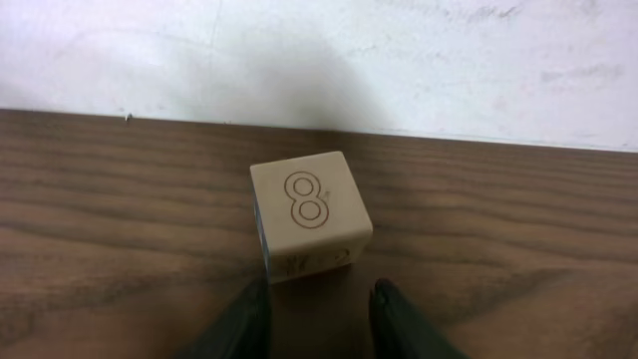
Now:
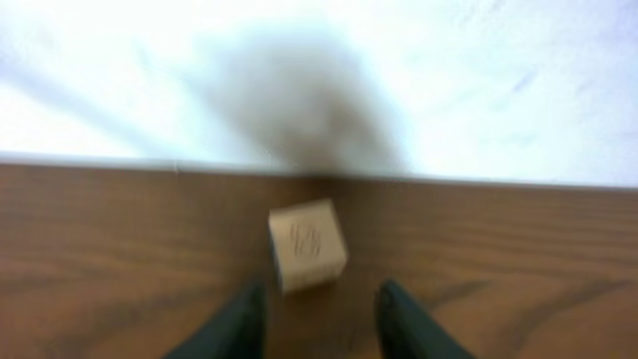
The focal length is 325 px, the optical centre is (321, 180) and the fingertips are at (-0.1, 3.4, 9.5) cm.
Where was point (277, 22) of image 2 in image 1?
out of view
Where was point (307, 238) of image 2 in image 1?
[310, 197]
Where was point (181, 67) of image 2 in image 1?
out of view
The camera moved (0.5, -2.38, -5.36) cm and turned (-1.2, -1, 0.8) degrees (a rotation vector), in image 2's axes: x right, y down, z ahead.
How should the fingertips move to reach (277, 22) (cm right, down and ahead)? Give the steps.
In image 1: out of view, so can't triangulate
Depth by eye ≈ 12.1 cm
Right of the camera = (x - centre x) * depth / focal length = (277 - 321) * 12.1 / 325 = -1.6 cm
Down from the camera = (y - centre y) * depth / focal length = (22 - 180) * 12.1 / 325 = -5.9 cm
From the fingertips = (right, down, depth) - fingertips = (-1.6, -5.9, 12.1) - (-0.1, 3.4, 9.5) = (-1.5, -9.3, 2.6) cm
Would the fingertips close on that exact spot? no
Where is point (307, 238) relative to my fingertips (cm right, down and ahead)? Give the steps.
In image 1: (310, 197)
Lens distortion: small
Corrected for the turn = (310, 197) rotated by (1.2, 1, -0.8) degrees = (316, 190)
Parallax in y = 190 - 238 = -48 px
Pixels from centre = 190 - 180 = 10 px
Depth = (focal length * move down - pixels from centre * move ahead) / parallax = (325 * (-2.38) - 10 * (-5.36)) / (-48) = (-773.5 - (-53.6)) / (-48) = -719.9 / (-48) = 15.0 cm
Right of the camera = (x - centre x) * depth / focal length = (307 - 321) * 15.0 / 325 = -0.6 cm
Down from the camera = (y - centre y) * depth / focal length = (238 - 180) * 15.0 / 325 = 2.7 cm
From the fingertips = (right, down, depth) - fingertips = (-0.6, 2.7, 15.0) - (-0.1, 3.4, 9.5) = (-0.5, -0.7, 5.5) cm
Would the fingertips close on that exact spot? no
